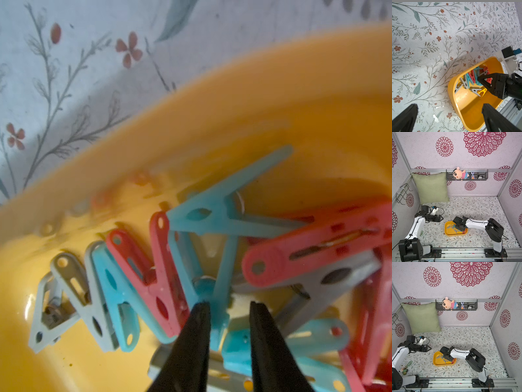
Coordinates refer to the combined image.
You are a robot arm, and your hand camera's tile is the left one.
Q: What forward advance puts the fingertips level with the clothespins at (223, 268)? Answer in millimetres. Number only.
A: 9
